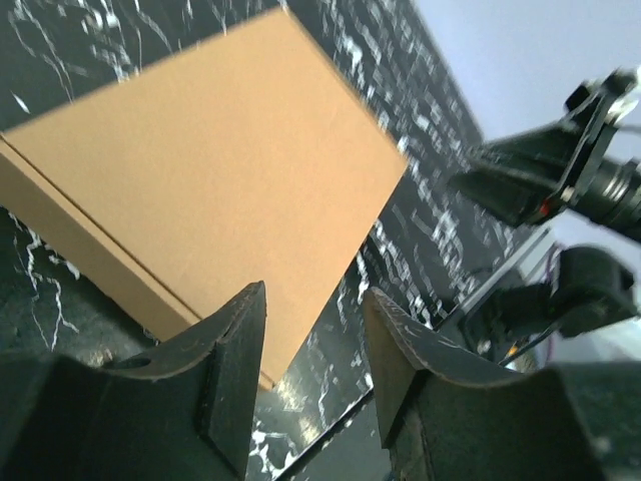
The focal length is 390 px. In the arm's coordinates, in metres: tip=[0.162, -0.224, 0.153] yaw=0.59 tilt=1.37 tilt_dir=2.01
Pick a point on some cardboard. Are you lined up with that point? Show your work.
Cardboard: pixel (212, 174)
Going straight down, the gripper lands at: (224, 333)
Offset right in the picture ≈ -0.022 m
Offset up in the picture ≈ 0.092 m
Picture right, in the arm's axes = (cos(yaw), sin(yaw)) = (cos(0.59), sin(0.59)) = (0.831, 0.556)
Picture up, in the arm's axes = (-sin(yaw), cos(yaw)) = (-0.556, 0.831)
Move = offset right * picture right + offset up * picture up = -0.022 * (0.831, 0.556) + 0.092 * (-0.556, 0.831) = (-0.069, 0.064) m
Target = tip + move = (0.162, -0.224) + (-0.069, 0.064) = (0.093, -0.160) m
Distance to move = sqrt((-0.069)^2 + 0.064^2) = 0.094 m
Lined up (within 0.02 m)? 0.094 >= 0.02, so no
